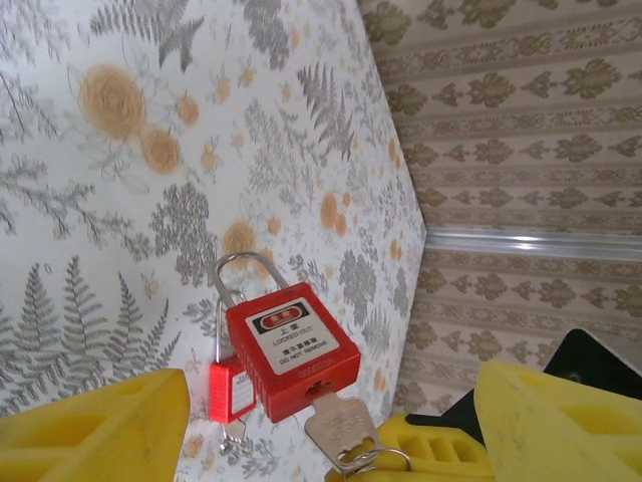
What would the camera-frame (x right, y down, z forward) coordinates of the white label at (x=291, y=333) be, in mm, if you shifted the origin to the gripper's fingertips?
-15, 1, 57

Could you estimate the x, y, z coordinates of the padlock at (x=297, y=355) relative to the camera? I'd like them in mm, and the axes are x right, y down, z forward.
-10, 42, 143

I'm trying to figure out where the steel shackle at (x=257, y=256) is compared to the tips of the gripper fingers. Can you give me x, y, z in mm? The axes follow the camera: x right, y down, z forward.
-61, -21, 251

